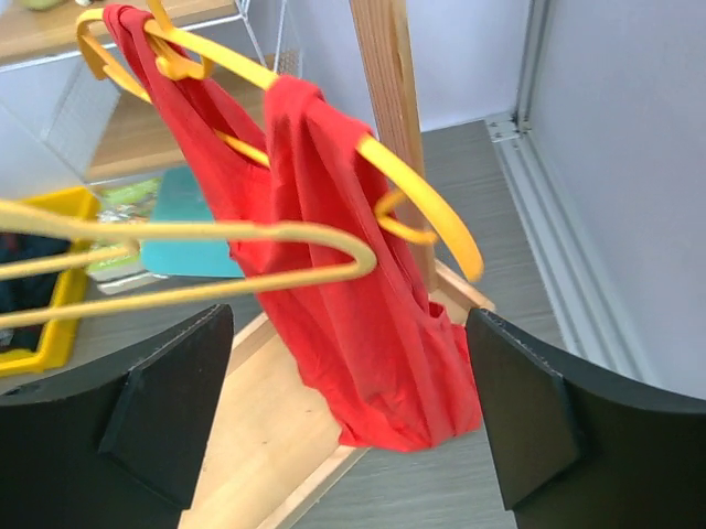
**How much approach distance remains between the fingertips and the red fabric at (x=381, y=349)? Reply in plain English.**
Something like 105 mm.

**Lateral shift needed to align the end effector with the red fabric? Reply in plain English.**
26 mm right, roughly.

